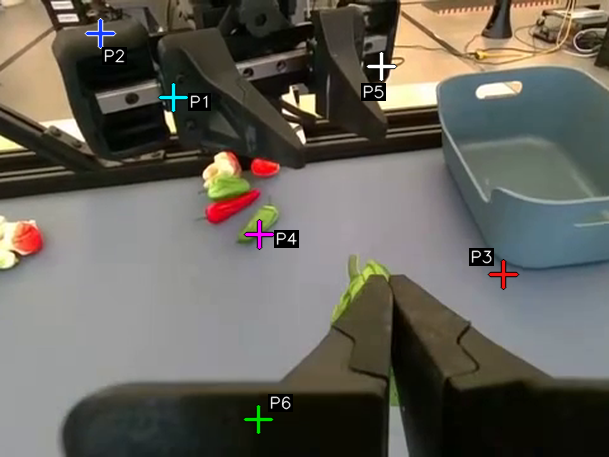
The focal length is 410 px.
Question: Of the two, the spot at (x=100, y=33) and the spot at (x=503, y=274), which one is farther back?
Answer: The spot at (x=503, y=274)

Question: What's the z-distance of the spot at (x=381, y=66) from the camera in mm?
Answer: 266mm

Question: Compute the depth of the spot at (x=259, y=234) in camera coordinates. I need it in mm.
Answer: 379mm

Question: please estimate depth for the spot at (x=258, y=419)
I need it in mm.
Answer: 35mm

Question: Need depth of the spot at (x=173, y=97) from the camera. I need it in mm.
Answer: 203mm

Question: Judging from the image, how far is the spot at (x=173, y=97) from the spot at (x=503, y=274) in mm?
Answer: 265mm

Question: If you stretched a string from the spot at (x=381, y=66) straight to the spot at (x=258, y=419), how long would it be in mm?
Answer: 267mm

